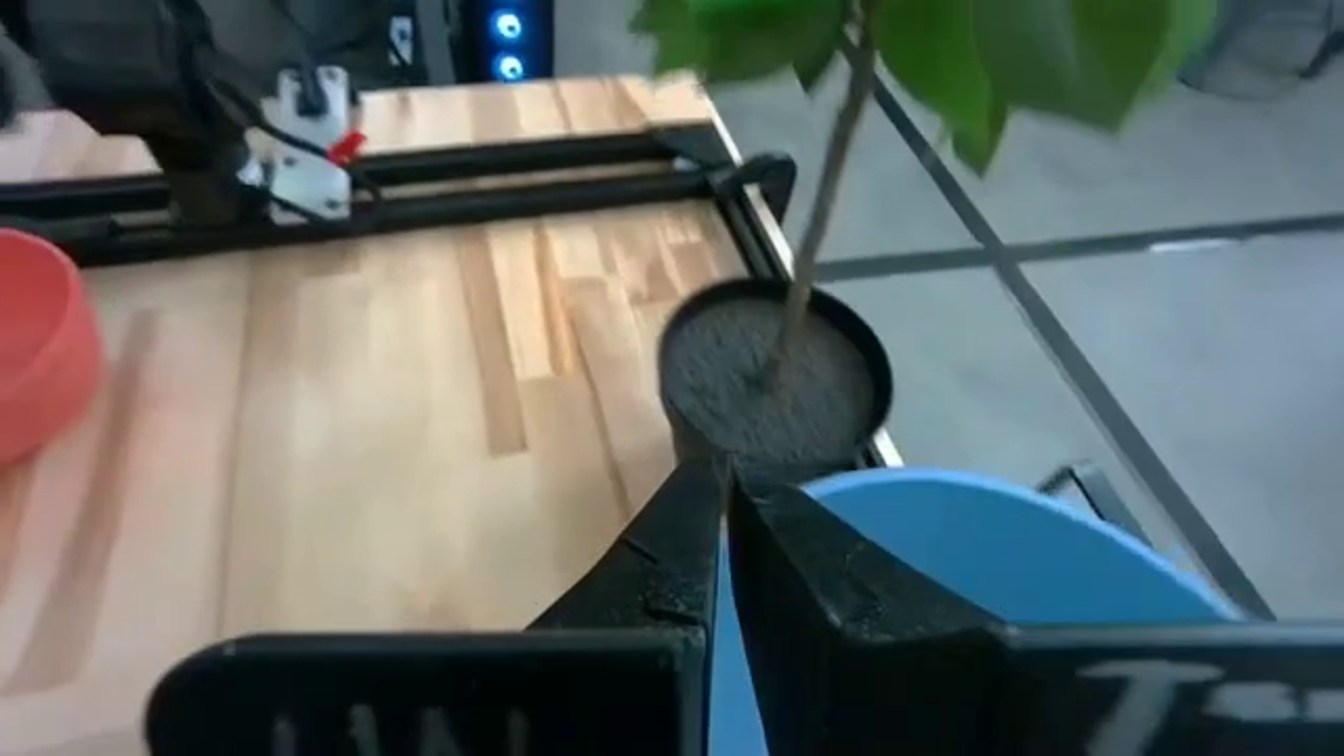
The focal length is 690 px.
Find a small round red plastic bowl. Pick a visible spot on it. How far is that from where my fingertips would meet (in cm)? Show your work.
Where the fingertips would meet: at (734, 493), depth ≈ 10.9 cm
Small round red plastic bowl: at (64, 376), depth ≈ 35.7 cm
Forward = object depth - fingertip depth = 35.7 - 10.9 = 24.8 cm
Right of the fingertips ≈ -32.9 cm
Down from the fingertips ≈ -1.8 cm
Total distance = sqrt(forward^2 + right^2 + down^2) = sqrt(24.8^2 + (-32.9)^2 + (-1.8)^2) = 41.2 cm
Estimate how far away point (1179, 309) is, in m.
1.712
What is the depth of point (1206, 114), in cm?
232.5
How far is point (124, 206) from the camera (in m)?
0.494
